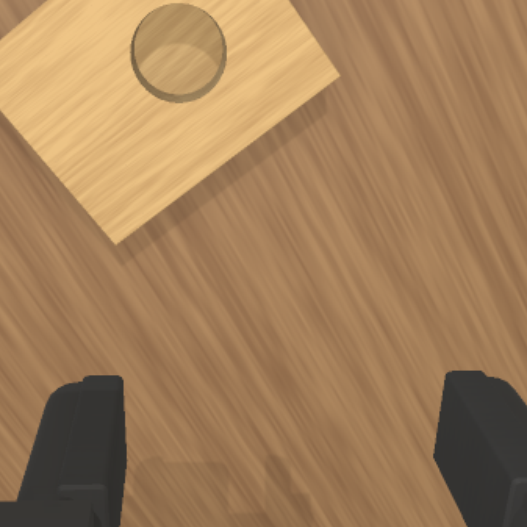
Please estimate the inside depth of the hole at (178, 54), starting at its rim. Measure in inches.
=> Roughly 1.5 in.
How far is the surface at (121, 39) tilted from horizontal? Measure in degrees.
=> Roughly 0°.
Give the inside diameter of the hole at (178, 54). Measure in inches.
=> Roughly 2.0 in.
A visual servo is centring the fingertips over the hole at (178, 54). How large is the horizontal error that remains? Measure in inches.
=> Roughly 2.0 in.
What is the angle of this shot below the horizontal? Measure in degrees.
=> Roughly 69°.
